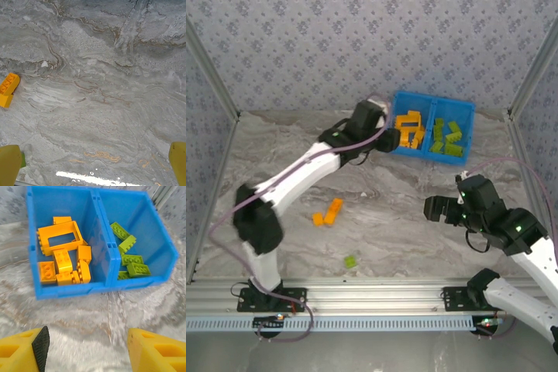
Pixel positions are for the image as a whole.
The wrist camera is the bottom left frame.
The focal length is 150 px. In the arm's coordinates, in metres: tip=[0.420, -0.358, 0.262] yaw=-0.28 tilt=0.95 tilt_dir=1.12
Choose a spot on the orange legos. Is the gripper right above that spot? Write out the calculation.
Orange legos: pixel (63, 259)
Spot straight below the gripper: (59, 352)
Error right in the image ≈ -0.010 m, ignoring height (the point only appears right of the landing spot because of the viewpoint)
Error up in the image ≈ 0.186 m
Image right, in the arm's axes = (cos(yaw), sin(yaw)) = (cos(-0.28), sin(-0.28)) = (0.961, -0.276)
Image up, in the arm's axes = (-sin(yaw), cos(yaw)) = (0.276, 0.961)
Move = error right × image right + error up × image up = -0.010 × (0.961, -0.276) + 0.186 × (0.276, 0.961) = (0.042, 0.182) m
Goal = tip + move = (0.420, -0.358) + (0.042, 0.182) = (0.462, -0.176) m
Length of the move = √(0.042² + 0.182²) = 0.187 m
Lined up (within 0.02 m)? 0.187 ≥ 0.02, so no
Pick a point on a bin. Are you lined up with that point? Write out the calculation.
Bin: pixel (75, 290)
Spot straight below the gripper: (59, 352)
Error right in the image ≈ 0.019 m
Error up in the image ≈ 0.111 m
Image right, in the arm's axes = (cos(yaw), sin(yaw)) = (cos(-0.28), sin(-0.28)) = (0.961, -0.276)
Image up, in the arm's axes = (-sin(yaw), cos(yaw)) = (0.276, 0.961)
Move = error right × image right + error up × image up = 0.019 × (0.961, -0.276) + 0.111 × (0.276, 0.961) = (0.049, 0.101) m
Goal = tip + move = (0.420, -0.358) + (0.049, 0.101) = (0.469, -0.257) m
Length of the move = √(0.049² + 0.101²) = 0.112 m
Lined up (within 0.02 m)? 0.112 ≥ 0.02, so no
